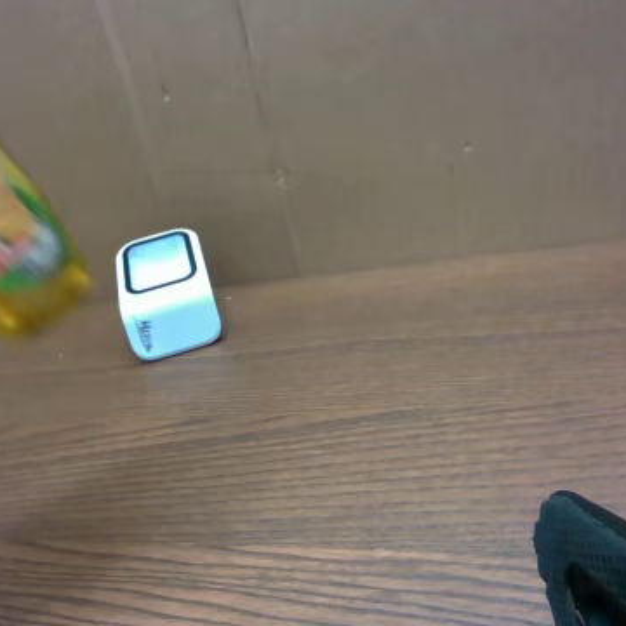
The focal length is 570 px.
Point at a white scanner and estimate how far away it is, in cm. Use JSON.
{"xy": [167, 298], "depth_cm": 53.3}
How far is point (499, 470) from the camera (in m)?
0.331
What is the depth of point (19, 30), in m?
0.601
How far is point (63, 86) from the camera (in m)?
0.620
